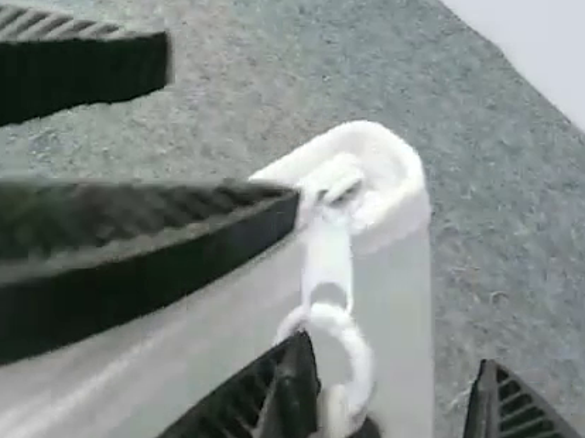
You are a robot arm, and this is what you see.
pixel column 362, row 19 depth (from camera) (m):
0.401
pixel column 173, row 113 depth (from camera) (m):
0.343
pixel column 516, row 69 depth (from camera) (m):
0.401
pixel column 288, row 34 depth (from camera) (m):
0.388
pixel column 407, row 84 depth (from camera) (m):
0.378
